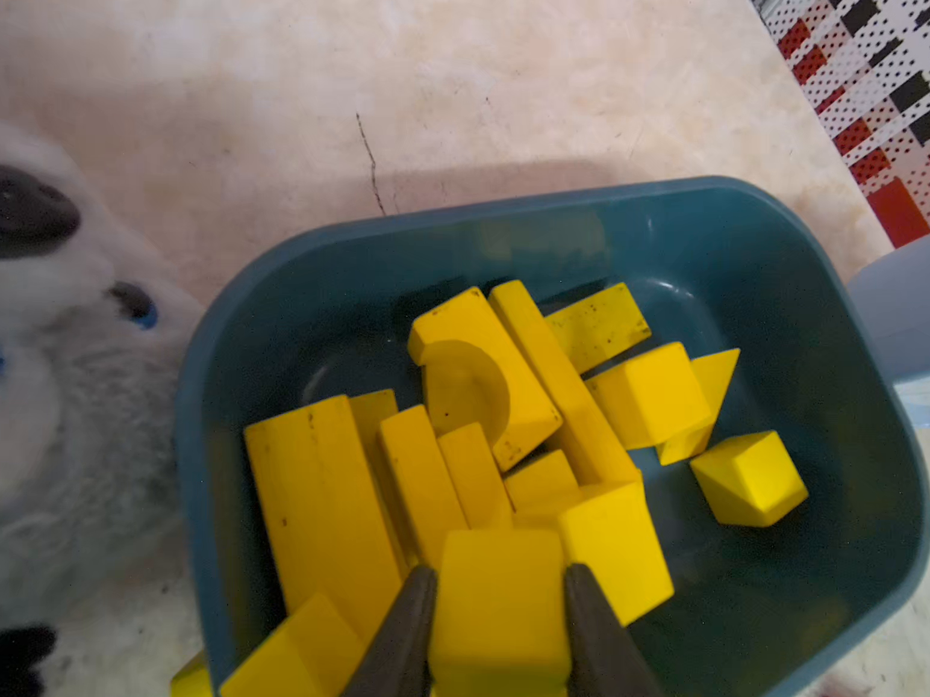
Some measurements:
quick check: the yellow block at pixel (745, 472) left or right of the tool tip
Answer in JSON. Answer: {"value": "right"}
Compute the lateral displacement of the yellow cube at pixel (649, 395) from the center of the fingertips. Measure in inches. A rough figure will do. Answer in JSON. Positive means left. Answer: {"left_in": -2}
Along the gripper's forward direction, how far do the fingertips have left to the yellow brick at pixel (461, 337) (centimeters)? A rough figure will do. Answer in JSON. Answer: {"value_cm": 7}
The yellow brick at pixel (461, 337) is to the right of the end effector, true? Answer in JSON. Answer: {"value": false}
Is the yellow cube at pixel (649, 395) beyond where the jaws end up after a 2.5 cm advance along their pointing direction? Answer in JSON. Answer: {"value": true}
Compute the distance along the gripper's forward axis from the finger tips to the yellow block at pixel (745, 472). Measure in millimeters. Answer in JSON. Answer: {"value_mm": 76}
